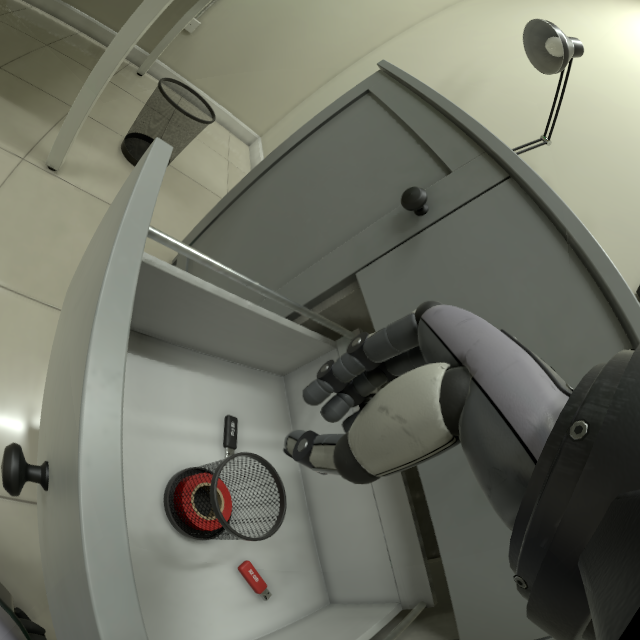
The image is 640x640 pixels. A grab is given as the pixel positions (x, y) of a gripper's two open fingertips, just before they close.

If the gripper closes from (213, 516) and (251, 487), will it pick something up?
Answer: No

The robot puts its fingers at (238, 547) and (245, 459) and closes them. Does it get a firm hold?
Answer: Yes

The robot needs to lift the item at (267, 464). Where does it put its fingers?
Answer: [[223, 454], [243, 544]]

